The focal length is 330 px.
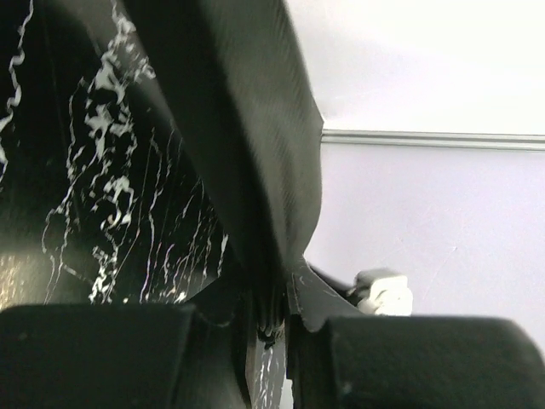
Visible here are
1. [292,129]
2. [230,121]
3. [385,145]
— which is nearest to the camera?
[230,121]

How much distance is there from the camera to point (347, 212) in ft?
2.794

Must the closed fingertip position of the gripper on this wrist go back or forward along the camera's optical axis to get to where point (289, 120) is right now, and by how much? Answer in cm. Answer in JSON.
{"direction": "back", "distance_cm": 4.2}

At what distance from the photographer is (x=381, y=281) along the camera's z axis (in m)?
0.291

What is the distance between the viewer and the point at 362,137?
0.861 meters

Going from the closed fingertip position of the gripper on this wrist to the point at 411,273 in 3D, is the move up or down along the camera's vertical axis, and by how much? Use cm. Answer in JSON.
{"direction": "down", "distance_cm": 13.6}

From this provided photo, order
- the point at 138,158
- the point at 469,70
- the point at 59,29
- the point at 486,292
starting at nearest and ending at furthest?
the point at 59,29 → the point at 138,158 → the point at 469,70 → the point at 486,292

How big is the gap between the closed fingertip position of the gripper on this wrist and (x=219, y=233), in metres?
0.288

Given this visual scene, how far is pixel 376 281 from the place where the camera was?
0.947 feet

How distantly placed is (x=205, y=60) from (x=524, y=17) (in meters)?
0.520

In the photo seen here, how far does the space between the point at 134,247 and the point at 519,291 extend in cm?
76.9

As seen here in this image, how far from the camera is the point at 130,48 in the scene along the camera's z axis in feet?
0.883

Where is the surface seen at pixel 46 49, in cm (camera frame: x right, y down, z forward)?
(-14.5, -10.1, 20.9)

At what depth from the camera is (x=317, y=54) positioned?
0.578m

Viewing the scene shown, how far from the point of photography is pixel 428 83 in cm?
60.0

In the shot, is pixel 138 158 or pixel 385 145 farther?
pixel 385 145

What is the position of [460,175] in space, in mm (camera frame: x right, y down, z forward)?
(437, -74, 773)

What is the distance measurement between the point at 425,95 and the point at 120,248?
24.10 inches

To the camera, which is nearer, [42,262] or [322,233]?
[42,262]

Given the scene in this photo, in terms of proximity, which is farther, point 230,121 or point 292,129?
point 292,129

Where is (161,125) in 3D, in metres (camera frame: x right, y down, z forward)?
(-0.106, -0.077, 0.311)

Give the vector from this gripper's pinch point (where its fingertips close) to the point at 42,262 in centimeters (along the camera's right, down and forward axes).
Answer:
(-15.4, 1.7, 7.2)

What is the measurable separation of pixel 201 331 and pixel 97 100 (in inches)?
9.95

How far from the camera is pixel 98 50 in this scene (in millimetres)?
242

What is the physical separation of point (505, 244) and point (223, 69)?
2.720 feet

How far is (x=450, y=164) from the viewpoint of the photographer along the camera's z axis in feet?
2.573

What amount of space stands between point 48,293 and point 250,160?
0.697ft
